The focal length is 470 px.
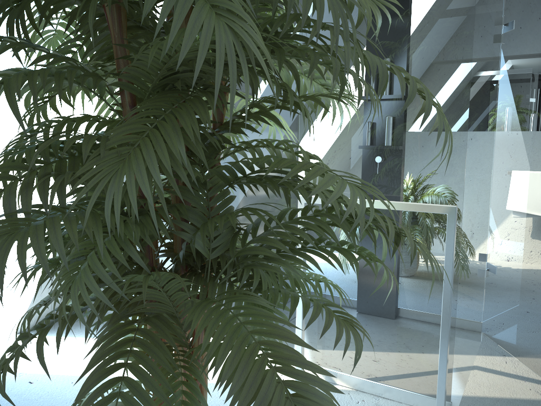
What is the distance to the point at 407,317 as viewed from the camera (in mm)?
1926

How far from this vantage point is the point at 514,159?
2416 mm

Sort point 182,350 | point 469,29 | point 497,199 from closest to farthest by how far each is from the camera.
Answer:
point 182,350, point 469,29, point 497,199

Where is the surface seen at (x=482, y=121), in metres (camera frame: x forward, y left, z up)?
(2.63, -1.19, 0.45)

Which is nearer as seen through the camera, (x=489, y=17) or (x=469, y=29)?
(x=469, y=29)

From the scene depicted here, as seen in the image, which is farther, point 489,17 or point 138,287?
point 489,17

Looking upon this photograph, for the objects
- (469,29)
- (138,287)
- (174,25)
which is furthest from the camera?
(469,29)

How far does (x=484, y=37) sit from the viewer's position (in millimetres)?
2577

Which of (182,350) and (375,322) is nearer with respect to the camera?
(182,350)

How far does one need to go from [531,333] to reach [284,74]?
1928 mm

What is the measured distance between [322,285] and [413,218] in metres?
0.52

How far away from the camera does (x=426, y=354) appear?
190 centimetres

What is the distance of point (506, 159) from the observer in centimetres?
249

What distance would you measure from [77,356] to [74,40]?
1856 mm

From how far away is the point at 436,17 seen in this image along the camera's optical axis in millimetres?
1758

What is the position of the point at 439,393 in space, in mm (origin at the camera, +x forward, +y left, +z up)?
(1763, -635, -717)

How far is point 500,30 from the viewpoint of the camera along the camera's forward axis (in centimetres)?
253

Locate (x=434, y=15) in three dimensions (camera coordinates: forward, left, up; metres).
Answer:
(1.76, -0.62, 0.70)

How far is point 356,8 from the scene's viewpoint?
1.91 m

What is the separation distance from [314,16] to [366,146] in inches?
23.8

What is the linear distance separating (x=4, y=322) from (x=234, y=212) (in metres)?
2.47

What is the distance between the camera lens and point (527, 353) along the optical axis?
90.9 inches

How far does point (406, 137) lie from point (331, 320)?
1.26m
